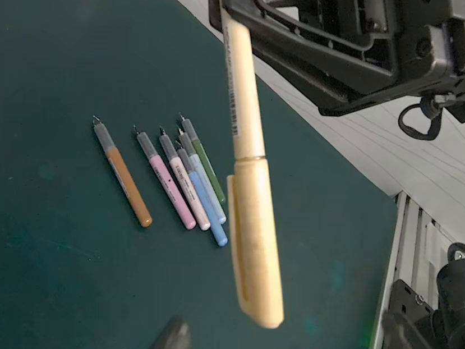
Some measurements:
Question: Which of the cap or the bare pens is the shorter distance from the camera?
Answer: The cap.

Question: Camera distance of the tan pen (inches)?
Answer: ~5.5 in.

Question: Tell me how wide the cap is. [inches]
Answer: ~0.7 in.

